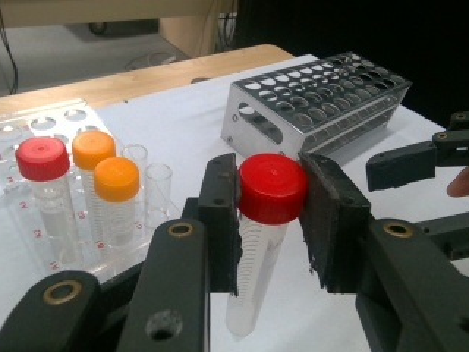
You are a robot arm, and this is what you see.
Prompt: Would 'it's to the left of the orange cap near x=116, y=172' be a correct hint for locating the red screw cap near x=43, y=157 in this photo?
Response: yes

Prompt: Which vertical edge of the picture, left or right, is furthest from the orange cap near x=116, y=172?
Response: right

